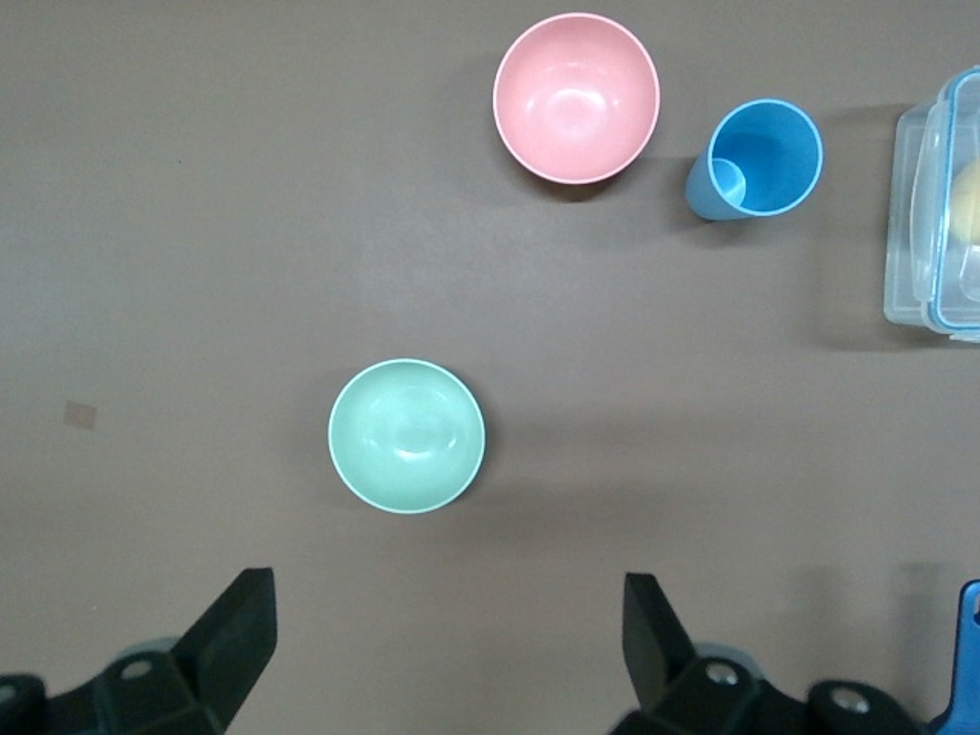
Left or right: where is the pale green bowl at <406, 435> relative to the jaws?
left

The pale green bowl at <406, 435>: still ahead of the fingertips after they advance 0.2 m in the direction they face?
yes

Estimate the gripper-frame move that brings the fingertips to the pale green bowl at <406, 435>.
0.067 m to the left / 0.047 m down / 0.390 m forward

